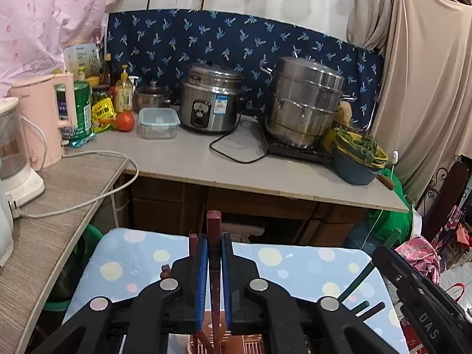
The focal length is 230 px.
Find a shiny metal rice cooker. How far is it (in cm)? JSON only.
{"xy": [210, 102], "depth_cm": 80.8}
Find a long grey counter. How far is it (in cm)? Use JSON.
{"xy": [198, 161], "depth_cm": 70.8}
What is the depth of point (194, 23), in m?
0.88
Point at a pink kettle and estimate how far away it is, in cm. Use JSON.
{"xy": [45, 118], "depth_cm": 45.9}
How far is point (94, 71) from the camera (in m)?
0.92
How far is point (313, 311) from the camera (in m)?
0.06
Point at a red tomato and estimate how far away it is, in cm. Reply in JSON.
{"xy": [125, 121], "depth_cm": 80.0}
